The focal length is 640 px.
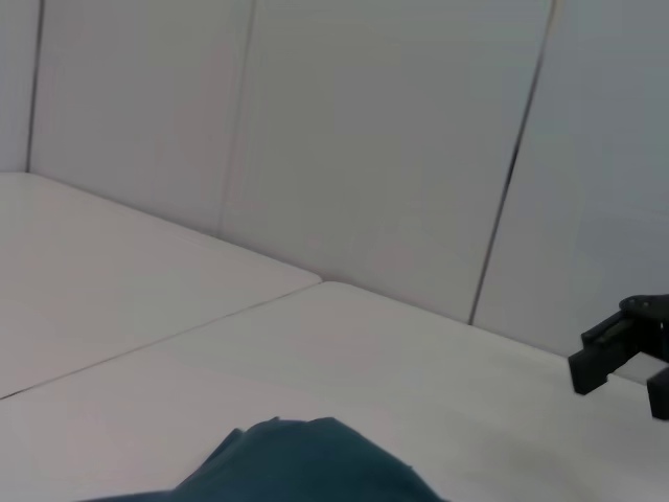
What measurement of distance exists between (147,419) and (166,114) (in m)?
0.612

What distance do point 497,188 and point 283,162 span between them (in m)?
0.289

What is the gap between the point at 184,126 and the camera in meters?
0.930

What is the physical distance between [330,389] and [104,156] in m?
0.650

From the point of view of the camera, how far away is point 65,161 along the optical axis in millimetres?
1039

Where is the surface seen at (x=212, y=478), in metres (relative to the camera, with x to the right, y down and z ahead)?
(-0.068, 0.131, 0.377)

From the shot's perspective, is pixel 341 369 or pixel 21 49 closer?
pixel 341 369

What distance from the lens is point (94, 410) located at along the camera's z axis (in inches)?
16.90

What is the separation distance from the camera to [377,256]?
81.6 centimetres

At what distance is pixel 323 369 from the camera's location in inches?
22.12

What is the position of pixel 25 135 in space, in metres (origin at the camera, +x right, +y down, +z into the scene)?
(-0.494, -0.197, 1.052)

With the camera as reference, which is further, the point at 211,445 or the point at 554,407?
the point at 554,407

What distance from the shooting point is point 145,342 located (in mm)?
543

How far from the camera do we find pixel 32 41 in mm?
1013

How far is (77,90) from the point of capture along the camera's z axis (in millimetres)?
1005

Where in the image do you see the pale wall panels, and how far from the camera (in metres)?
[366,137], 0.804 metres

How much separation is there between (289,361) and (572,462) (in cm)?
24.1

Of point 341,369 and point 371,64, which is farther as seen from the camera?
point 371,64
